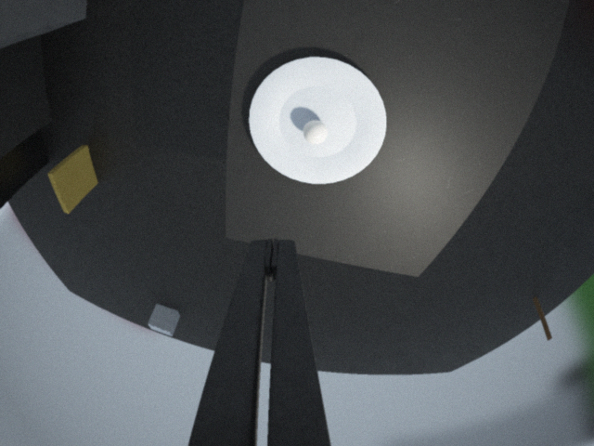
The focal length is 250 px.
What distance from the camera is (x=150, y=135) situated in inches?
47.15

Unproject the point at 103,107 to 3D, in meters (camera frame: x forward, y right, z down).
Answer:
(1.063, -1.196, -0.714)

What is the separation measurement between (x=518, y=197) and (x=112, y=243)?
350.2 cm

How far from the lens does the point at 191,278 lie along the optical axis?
2.18 meters

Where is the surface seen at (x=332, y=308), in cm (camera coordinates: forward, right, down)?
(224.0, 34.3, 81.4)

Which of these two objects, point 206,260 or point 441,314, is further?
point 441,314

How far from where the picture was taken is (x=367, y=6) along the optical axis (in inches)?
9.80

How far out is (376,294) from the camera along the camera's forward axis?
2013 mm

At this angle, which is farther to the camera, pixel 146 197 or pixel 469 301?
pixel 469 301

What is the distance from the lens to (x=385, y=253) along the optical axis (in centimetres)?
58.9

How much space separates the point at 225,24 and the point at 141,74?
0.54m

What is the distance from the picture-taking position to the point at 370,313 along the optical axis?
2.27m

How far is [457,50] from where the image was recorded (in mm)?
263

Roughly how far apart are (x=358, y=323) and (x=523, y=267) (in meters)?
1.85

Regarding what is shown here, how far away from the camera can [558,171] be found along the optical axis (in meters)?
0.96

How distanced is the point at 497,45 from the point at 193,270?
236.8cm

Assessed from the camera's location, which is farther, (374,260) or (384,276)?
(384,276)
